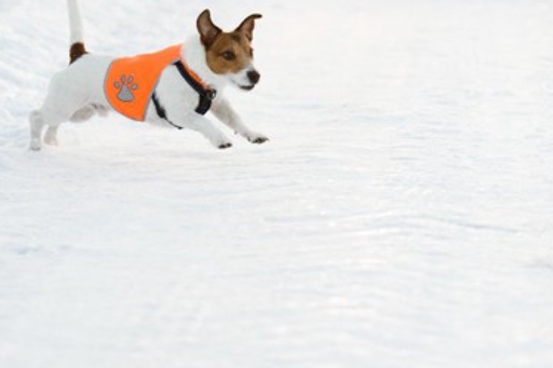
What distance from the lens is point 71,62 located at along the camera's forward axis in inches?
229

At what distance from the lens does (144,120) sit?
5663 mm

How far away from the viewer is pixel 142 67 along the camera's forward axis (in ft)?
18.3

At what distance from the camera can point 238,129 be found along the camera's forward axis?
5.73 m

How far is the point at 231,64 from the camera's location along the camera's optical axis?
5508 millimetres

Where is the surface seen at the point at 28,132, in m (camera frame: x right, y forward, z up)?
(-1.10, 6.04, 0.23)

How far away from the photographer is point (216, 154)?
5.76 meters

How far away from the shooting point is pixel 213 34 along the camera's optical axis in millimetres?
5522

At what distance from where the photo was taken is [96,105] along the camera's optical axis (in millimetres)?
5819

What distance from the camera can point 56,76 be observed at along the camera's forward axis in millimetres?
5685

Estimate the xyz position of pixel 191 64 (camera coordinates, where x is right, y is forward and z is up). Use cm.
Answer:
(-35, 558, 49)
